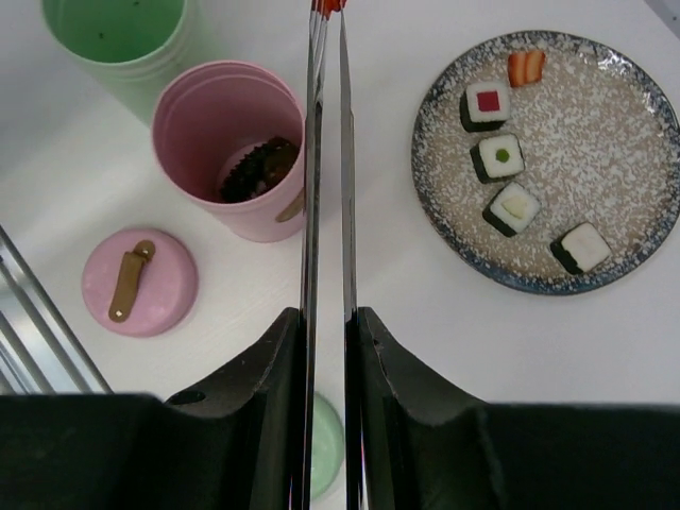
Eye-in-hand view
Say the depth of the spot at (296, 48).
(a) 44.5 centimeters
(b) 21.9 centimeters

a

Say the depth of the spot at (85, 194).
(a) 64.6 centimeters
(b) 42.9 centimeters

b

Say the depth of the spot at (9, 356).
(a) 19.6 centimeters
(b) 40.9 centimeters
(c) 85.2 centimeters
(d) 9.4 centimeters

b

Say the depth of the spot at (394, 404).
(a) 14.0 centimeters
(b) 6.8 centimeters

b

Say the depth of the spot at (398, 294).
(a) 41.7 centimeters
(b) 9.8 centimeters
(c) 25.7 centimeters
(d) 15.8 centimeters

a

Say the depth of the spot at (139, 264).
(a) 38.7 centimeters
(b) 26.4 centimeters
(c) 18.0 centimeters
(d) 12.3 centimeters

a

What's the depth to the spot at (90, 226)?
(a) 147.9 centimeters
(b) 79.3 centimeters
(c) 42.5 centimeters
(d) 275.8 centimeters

c

